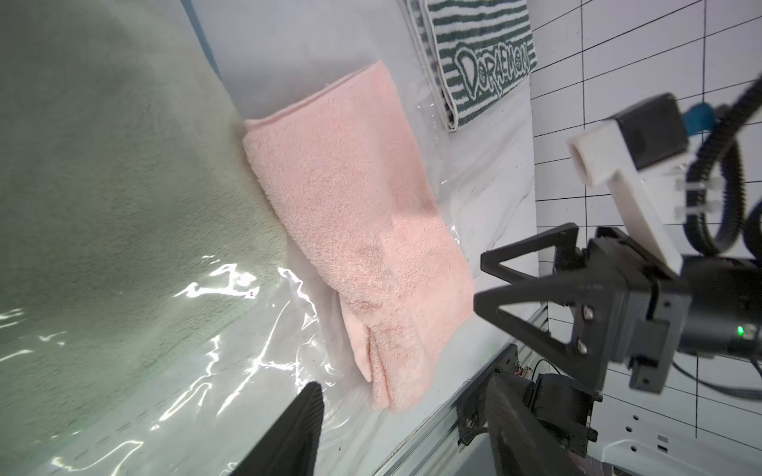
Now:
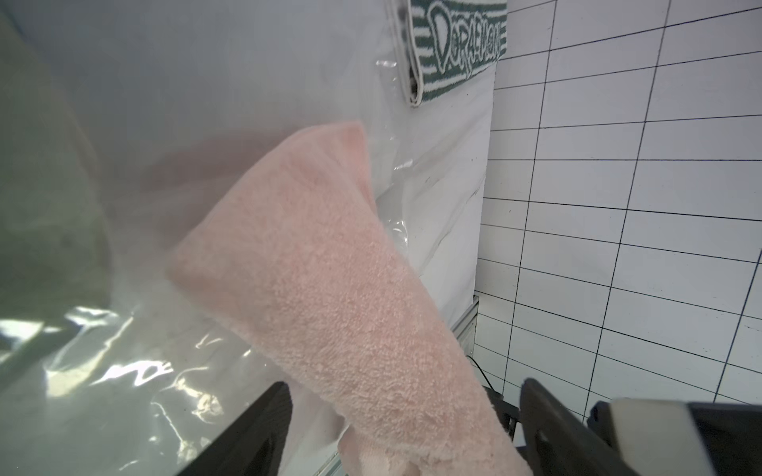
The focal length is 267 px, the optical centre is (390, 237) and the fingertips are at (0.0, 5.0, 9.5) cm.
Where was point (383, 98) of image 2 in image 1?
[426, 130]
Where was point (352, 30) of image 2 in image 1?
[398, 89]
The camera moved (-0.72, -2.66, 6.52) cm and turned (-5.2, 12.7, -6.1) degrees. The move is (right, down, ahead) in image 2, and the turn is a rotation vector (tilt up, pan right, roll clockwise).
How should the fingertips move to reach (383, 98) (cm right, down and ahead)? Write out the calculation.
In image 1: (426, 130)
Lens distortion: small
Corrected for the turn = (426, 130) rotated by (5.2, -12.7, 6.1) degrees = (380, 103)
Shift in y = 103 - 98 = 5 px, too small to triangulate
Depth by eye ≈ 27.1 cm
Right of the camera ≈ -0.7 cm
Down from the camera ≈ -13.3 cm
From the fingertips = (right, down, depth) - fingertips = (-0.7, -13.3, 27.1) - (0.0, 5.0, 9.5) = (-0.7, -18.3, 17.6) cm
Is that point where the fingertips would close? no
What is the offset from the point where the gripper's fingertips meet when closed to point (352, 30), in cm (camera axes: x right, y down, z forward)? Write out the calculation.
In image 1: (398, 89)
Lens distortion: small
Corrected for the turn = (398, 89) rotated by (5.2, -12.7, 6.1) degrees = (355, 52)
Shift in y = 52 - 30 = 22 px
Pixels from centre = 52 - 237 = -185 px
Depth = (focal length × move down - pixels from centre × move ahead) / shift = (267 × (-2.66) - (-185) × 6.52) / 22 = (-710.22 - (-1206.2)) / 22 = 495.98 / 22 = 22.5 cm
Right of the camera ≈ -3.3 cm
Down from the camera ≈ -16.4 cm
From the fingertips = (right, down, depth) - fingertips = (-3.3, -16.4, 22.5) - (0.0, 5.0, 9.5) = (-3.3, -21.4, 13.0) cm
Is that point where the fingertips would close? no
